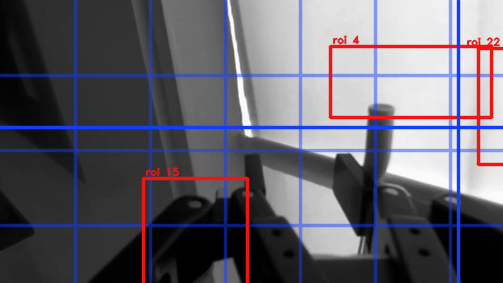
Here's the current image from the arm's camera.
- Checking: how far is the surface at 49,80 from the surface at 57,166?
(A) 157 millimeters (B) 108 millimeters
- (A) 157 millimeters
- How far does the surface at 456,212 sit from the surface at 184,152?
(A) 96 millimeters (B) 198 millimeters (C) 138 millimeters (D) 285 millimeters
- (C) 138 millimeters
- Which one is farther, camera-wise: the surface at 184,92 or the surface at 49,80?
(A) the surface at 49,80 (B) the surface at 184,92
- (A) the surface at 49,80
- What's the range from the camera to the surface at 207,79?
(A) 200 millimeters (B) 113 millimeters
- (A) 200 millimeters
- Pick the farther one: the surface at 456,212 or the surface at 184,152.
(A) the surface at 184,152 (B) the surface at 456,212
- (A) the surface at 184,152
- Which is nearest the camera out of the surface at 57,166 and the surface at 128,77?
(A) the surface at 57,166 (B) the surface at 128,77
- (B) the surface at 128,77
